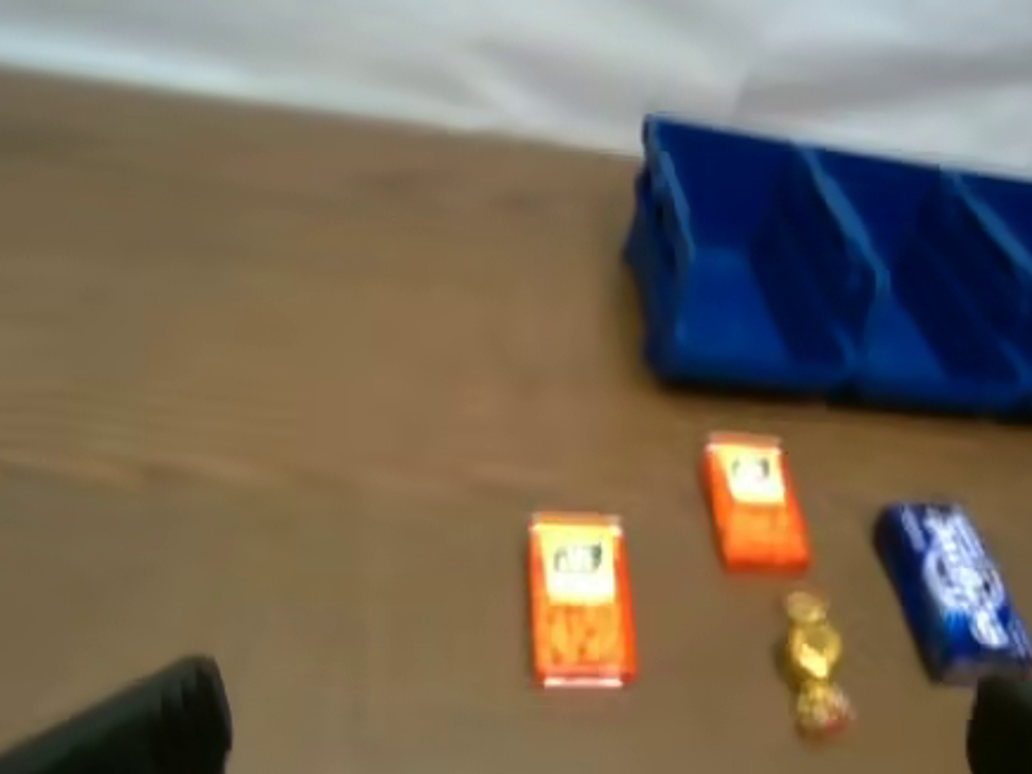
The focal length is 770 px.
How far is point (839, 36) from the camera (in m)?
0.724
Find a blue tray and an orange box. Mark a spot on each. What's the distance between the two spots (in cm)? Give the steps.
Blue tray: pixel (848, 228), depth ≈ 52.7 cm
Orange box: pixel (581, 571), depth ≈ 38.4 cm
Difference across the image ≈ 27.9 cm
Depth difference = 52.7 - 38.4 = 14.3 cm
Total distance = √(difference across the image² + depth difference²) = √(27.9² + 14.3²) = 31.4 cm
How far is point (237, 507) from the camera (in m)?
0.378
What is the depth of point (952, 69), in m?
0.756
